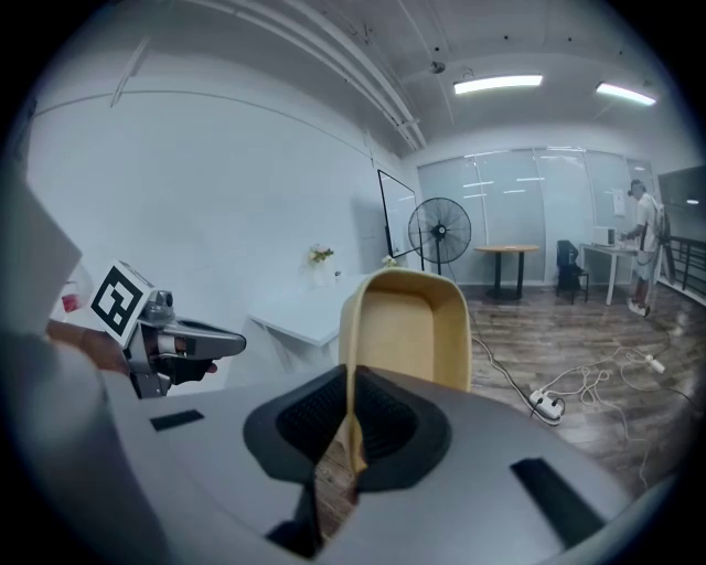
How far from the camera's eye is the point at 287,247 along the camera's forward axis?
3.399 feet

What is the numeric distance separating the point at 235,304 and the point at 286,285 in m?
0.335

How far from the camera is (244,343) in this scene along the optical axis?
0.193m

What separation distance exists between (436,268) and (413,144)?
8.055ft

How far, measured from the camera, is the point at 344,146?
4.867 ft

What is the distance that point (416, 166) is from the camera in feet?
9.048

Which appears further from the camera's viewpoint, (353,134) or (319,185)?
(353,134)

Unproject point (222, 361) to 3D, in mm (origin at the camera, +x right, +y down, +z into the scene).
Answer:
(-708, 403, 695)

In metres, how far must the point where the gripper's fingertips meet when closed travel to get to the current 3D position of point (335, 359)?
0.476

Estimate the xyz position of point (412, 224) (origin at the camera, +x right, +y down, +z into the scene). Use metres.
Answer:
(0.710, -0.772, 1.992)

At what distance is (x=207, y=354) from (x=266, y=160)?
4.000ft

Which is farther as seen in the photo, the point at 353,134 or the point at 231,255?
the point at 353,134

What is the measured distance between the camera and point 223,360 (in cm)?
69.9

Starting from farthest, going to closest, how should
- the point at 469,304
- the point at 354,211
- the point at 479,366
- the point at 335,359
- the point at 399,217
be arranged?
the point at 469,304, the point at 399,217, the point at 354,211, the point at 479,366, the point at 335,359

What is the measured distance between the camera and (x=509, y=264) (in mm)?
2352

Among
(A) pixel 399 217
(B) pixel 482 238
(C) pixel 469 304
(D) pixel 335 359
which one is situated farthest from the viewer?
(B) pixel 482 238

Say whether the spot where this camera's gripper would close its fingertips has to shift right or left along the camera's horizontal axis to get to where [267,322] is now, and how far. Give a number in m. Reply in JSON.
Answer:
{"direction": "left", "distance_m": 0.396}

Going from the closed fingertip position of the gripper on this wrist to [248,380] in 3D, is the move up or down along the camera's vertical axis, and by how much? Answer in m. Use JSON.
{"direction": "down", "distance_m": 0.501}

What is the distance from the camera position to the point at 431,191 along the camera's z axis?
278.9 cm

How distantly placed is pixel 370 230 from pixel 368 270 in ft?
1.561

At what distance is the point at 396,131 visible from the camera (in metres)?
2.639

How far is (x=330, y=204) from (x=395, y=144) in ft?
8.995

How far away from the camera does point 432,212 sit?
5.984 feet

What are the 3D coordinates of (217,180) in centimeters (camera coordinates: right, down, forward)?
(-74.8, -56.7, 65.7)

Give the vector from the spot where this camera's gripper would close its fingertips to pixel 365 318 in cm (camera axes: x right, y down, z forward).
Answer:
(1.5, -2.5, 3.3)

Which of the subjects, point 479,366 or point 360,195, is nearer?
point 479,366

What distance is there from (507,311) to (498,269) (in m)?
0.758
